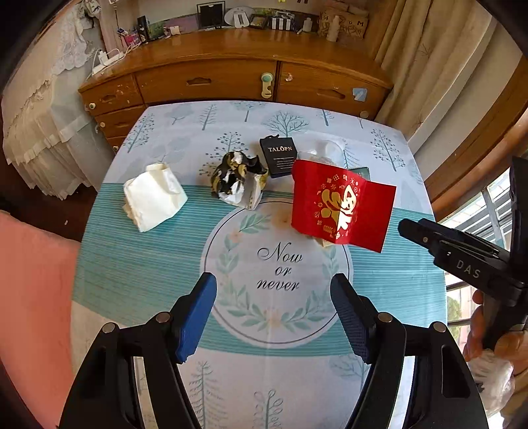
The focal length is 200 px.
If the white tissue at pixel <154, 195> tows the black TALOPN card at pixel <279, 151> behind it, which way is the pair heading in the image, left or right?
=> left
After rotating the frame by 180°, which direction from the red envelope, left or right, would you look to find the wooden dresser?
=> right
If the red envelope and the white tissue exchange spots in this image, where does the white tissue sit relative to the red envelope, right or left?
=> right
With a gradient filter shading the upper part of the frame, which of the black TALOPN card at pixel <279, 151> or the wooden dresser receives heavier shading?
=> the wooden dresser
With focus locked on the wooden dresser, does the white tissue sit in front of the focus or behind the focus?
=> in front of the focus
